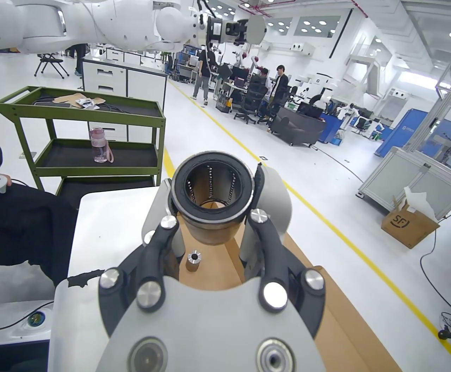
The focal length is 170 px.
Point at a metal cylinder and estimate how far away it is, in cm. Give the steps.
Location: (195, 257)
Endpoints: (190, 271), (197, 250)
Size in pixels = sqrt((197 - 190)^2 + (271 - 250)^2) = 22 px
Real size ≈ 6.1 cm
Depth = focal length * real size / size in pixels = 170 * 6.1 / 22 = 47.1 cm
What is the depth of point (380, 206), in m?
2.16
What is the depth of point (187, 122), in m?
3.10
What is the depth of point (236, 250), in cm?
49.6
